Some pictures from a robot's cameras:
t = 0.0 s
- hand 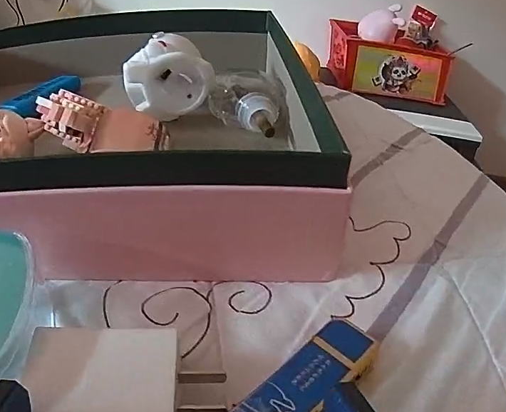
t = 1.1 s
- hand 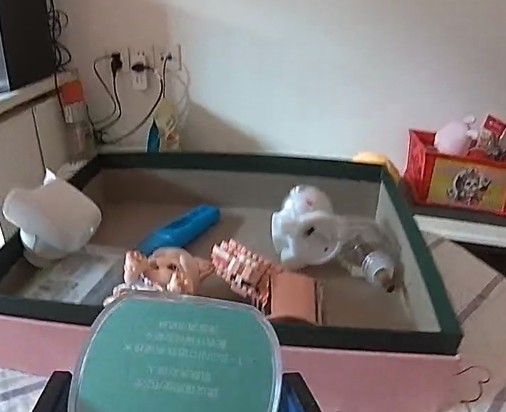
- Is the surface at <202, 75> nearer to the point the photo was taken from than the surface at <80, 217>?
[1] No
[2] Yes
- [1]
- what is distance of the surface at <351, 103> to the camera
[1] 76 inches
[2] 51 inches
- [2]
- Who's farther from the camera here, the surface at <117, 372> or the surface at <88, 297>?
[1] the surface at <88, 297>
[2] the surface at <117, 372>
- [1]
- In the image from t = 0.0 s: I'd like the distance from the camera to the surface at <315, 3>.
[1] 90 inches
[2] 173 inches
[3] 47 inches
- [3]
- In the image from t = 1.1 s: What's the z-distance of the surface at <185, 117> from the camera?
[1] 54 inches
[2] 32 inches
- [1]
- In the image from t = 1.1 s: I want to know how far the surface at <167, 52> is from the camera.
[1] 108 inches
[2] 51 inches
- [2]
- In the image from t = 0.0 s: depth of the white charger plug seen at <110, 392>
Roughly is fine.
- 4 inches
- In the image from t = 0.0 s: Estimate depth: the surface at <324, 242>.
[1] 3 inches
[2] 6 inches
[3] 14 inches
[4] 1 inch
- [2]
